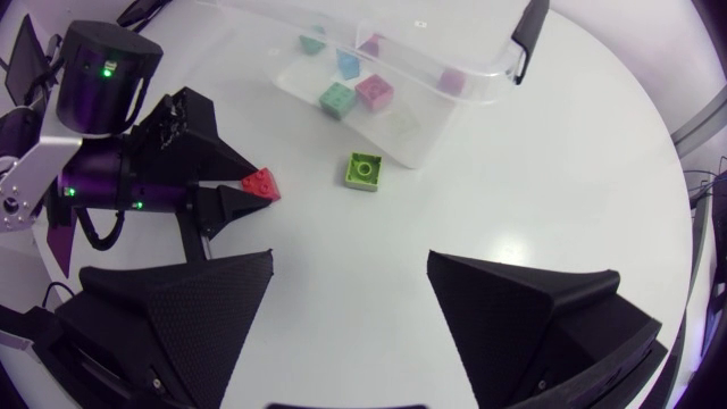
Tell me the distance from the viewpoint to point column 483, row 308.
6.3 cm
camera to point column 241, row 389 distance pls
20.8 cm
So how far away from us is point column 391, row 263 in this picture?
24.2 cm
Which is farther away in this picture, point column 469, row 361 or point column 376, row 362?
point column 376, row 362
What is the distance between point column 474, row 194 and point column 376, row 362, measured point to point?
20.0 cm
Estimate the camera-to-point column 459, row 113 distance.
28.5 cm
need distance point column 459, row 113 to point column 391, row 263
19.3 cm
